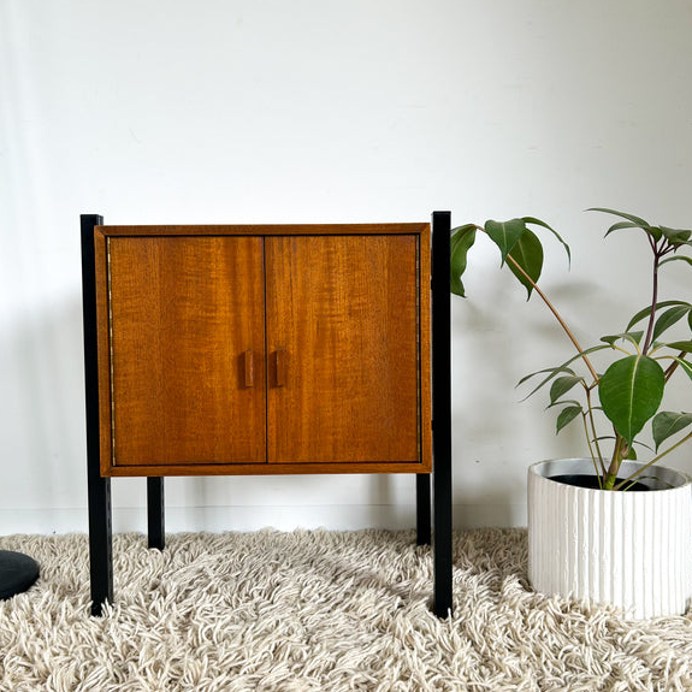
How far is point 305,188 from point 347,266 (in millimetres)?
548

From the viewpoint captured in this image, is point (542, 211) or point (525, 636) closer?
point (525, 636)

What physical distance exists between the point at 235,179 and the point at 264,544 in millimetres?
892

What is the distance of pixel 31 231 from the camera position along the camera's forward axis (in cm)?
155

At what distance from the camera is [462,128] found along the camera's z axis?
5.10 ft

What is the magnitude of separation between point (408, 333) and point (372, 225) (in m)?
0.20

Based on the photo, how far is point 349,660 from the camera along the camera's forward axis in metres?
0.95

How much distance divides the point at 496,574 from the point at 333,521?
480 mm

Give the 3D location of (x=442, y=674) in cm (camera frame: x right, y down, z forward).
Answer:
(14, 48, 92)

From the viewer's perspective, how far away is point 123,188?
1.55 m

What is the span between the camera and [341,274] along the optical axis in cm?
109

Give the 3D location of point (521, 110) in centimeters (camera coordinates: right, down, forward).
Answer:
(44, -59, 155)

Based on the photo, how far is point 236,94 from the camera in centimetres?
154

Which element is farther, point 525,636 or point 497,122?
point 497,122

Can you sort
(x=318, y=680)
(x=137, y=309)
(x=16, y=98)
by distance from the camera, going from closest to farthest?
(x=318, y=680)
(x=137, y=309)
(x=16, y=98)

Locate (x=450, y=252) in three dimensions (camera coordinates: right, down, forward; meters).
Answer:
(0.19, -0.17, 1.13)

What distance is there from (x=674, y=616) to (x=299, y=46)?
1462 millimetres

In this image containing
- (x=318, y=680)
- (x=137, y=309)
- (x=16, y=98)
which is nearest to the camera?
(x=318, y=680)

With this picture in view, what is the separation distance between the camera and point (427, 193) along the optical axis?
1569mm

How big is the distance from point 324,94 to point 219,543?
1.12 meters

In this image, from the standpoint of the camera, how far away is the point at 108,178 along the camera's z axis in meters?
1.55

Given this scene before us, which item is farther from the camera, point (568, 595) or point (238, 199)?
point (238, 199)

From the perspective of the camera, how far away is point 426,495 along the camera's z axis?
147 centimetres
